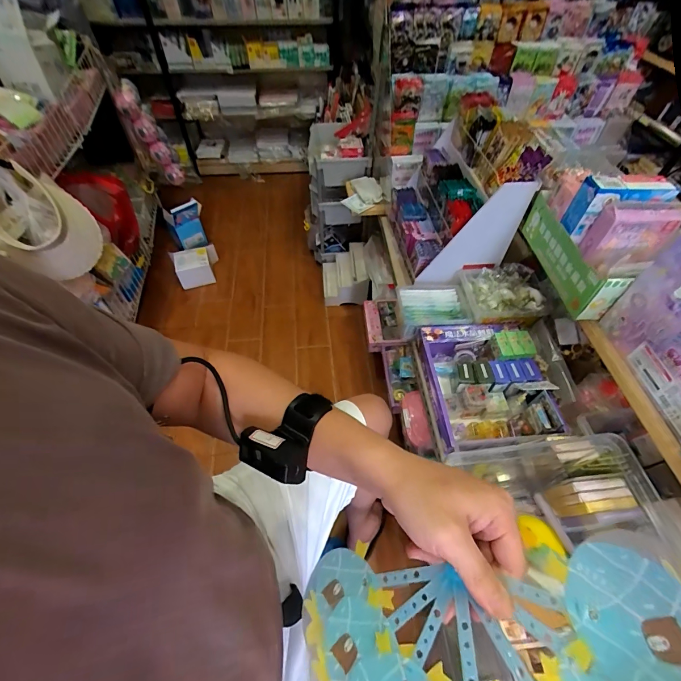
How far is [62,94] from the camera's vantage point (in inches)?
38.21

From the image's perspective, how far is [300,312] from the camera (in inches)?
65.03

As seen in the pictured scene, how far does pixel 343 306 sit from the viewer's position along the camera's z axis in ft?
5.319

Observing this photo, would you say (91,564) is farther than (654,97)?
No

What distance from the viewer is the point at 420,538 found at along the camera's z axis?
25.7 cm

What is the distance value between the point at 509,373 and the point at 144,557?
0.764m

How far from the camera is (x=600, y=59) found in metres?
1.053

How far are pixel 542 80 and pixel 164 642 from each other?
1485 millimetres

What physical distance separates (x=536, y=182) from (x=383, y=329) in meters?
0.662

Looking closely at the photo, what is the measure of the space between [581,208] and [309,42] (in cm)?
178.5

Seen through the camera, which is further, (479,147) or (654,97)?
(654,97)

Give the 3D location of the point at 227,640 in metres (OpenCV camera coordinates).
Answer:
(-0.087, 0.230, 0.268)

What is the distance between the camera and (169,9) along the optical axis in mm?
1197

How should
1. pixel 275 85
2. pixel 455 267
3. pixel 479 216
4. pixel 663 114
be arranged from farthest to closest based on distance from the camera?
pixel 663 114 → pixel 275 85 → pixel 455 267 → pixel 479 216

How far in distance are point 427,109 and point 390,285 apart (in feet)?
1.869

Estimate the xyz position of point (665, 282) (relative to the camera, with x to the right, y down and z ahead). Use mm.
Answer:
(497, -88, 535)

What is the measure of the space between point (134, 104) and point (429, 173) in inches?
41.56

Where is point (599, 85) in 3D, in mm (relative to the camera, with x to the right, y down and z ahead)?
(792, -778, 1069)

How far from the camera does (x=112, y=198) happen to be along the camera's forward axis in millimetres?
1142

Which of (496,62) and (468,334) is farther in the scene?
(496,62)

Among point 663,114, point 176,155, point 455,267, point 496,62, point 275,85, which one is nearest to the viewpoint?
point 455,267

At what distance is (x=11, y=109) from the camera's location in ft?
2.948

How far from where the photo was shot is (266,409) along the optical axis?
359mm
